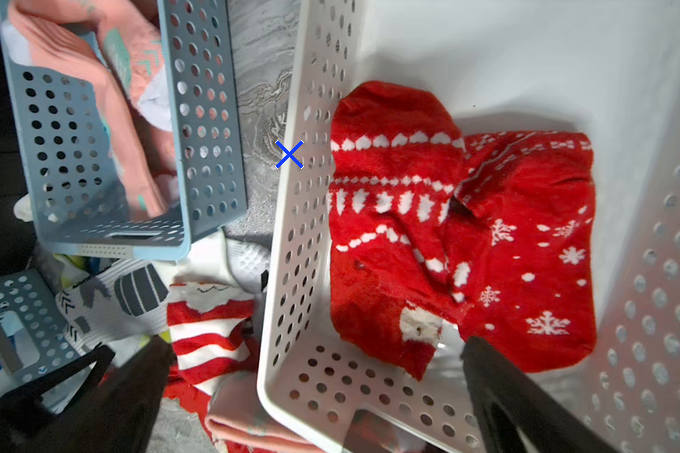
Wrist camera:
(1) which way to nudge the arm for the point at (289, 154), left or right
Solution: left
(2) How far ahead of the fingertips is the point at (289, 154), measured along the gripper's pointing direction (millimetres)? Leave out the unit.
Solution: 103
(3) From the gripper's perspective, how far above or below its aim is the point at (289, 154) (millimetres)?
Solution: 24 up
